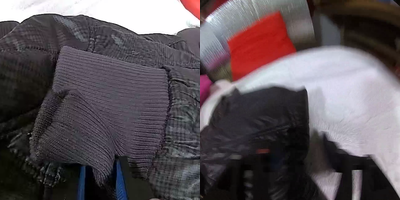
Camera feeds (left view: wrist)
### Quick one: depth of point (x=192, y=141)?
13.7 cm.

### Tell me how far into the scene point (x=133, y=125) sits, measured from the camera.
12.8 cm.

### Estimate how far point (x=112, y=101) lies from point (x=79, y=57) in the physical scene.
3.5 cm.

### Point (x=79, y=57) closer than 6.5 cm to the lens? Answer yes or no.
No.

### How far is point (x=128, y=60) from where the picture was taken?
18.1 cm.

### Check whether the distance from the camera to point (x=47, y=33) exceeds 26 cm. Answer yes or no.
No.

